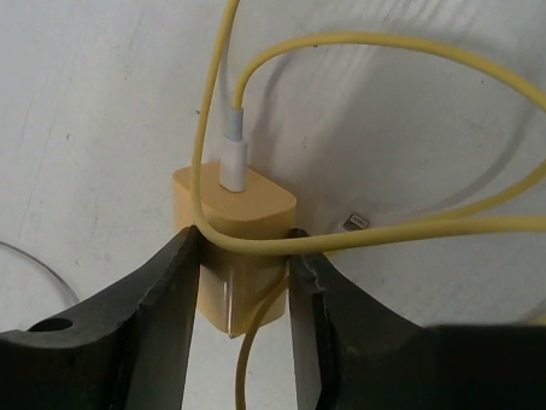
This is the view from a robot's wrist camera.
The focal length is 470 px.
As the crow flies, point (9,115) to the yellow plug at (235,212) is 13.6 centimetres.
Between point (142,133) and point (175,194), the distance is 3.5 centimetres.
A straight line from point (500,16) to point (153,54) would be 11.2 centimetres long.
In this photo, of the yellow plug at (235,212) and point (153,54), the one closer to the camera is the yellow plug at (235,212).
Along the camera's viewing axis, point (135,109) is 17.9 centimetres out.
Point (175,194) has a depth from the camera of 16.4 centimetres.
The real-world distance between point (152,1) and point (135,109) is approximately 4.1 centimetres.
Point (142,133) is at a depth of 18.2 centimetres.
